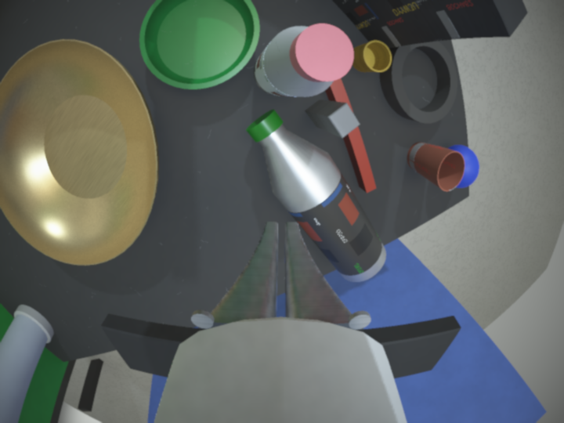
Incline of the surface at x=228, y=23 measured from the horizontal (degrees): 0°
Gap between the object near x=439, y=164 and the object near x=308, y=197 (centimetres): 8 centimetres
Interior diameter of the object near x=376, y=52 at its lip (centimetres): 3 centimetres
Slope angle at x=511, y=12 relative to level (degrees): 0°
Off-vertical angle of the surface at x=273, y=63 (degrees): 23°
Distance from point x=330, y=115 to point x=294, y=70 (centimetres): 7 centimetres
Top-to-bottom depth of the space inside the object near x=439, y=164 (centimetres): 6 centimetres
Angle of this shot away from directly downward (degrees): 28°
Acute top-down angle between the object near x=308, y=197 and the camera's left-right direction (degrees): 54°
